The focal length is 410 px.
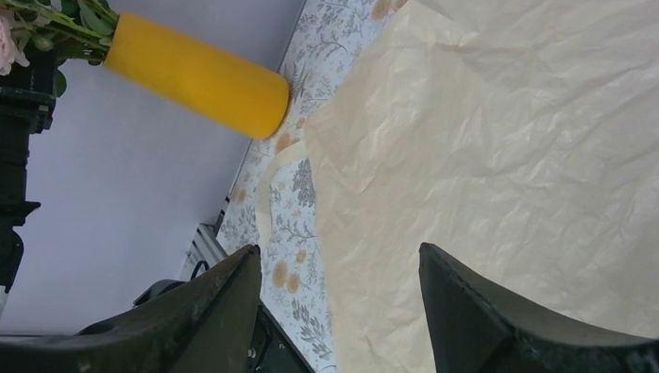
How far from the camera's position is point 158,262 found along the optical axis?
34.92 inches

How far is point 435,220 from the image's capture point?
1.314ft

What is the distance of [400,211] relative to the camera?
44.0 centimetres

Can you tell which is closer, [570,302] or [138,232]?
[570,302]

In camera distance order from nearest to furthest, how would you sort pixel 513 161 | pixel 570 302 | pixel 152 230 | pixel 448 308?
pixel 448 308 < pixel 570 302 < pixel 513 161 < pixel 152 230

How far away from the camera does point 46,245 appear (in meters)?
0.762

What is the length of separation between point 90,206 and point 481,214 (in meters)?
0.721

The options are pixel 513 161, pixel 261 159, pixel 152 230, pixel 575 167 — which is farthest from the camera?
pixel 152 230

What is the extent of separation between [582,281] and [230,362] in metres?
0.274

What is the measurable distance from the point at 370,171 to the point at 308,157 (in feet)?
0.493

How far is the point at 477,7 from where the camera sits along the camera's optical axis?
1.394 feet

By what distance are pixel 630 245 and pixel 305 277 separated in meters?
0.377

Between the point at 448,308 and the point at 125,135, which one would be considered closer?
the point at 448,308

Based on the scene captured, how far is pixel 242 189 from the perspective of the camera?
778 millimetres

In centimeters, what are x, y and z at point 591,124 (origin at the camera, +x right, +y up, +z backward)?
(20.1, 4.8, -30.7)

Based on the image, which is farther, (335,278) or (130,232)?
(130,232)

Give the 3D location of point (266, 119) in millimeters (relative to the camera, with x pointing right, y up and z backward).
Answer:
(-106, 113, -698)

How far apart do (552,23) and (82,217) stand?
2.663 feet

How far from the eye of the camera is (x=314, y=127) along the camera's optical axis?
60.0 centimetres

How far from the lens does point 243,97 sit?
2.178ft

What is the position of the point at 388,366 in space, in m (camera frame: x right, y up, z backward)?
(0.059, -0.179, -0.396)

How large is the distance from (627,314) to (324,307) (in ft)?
1.062

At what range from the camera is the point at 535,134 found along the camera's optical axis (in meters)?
0.340
